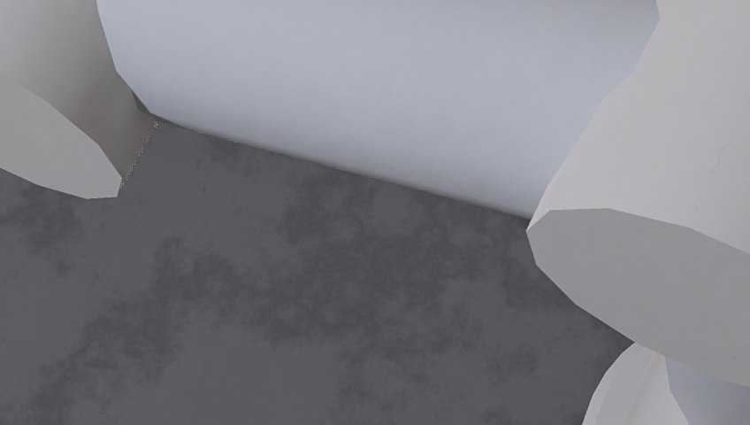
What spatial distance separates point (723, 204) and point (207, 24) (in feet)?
0.467

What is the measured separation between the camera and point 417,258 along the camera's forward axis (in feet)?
2.424

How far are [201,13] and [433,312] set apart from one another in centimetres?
28.8

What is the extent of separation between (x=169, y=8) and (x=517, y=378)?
0.976 feet

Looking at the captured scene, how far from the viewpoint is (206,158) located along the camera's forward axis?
29.71 inches

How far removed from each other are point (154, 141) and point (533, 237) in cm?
34.8

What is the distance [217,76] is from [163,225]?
0.283m

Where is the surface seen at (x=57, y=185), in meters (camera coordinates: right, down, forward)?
(-0.090, -0.008, 0.532)

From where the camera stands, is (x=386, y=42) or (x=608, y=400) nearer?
(x=386, y=42)

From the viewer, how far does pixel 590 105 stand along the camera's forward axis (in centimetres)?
42.6

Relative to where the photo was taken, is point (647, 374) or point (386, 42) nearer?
point (386, 42)

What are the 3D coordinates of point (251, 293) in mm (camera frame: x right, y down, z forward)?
(-48, 32, 734)

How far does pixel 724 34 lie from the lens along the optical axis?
0.410 metres

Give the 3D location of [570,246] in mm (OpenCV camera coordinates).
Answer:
(45, 8, 430)

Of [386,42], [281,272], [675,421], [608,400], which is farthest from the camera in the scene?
[281,272]

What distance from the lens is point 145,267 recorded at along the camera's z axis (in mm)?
738

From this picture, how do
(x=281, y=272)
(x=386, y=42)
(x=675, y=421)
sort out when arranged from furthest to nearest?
(x=281, y=272)
(x=675, y=421)
(x=386, y=42)

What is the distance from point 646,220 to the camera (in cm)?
39.6

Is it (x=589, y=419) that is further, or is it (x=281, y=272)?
(x=281, y=272)

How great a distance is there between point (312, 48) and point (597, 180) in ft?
0.275

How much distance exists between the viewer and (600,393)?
684 millimetres

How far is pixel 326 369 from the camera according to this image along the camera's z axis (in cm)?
72.3

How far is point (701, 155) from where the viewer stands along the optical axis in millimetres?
397
